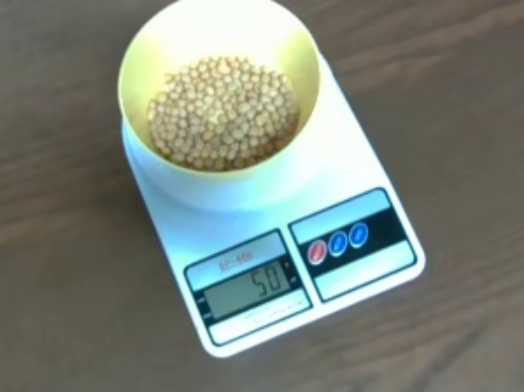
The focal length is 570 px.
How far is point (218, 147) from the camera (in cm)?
35.7
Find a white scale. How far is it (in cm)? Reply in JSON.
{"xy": [283, 261], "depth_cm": 36.2}
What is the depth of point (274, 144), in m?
0.354
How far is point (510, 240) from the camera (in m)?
0.372
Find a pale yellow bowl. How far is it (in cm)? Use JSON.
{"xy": [218, 23], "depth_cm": 35.6}
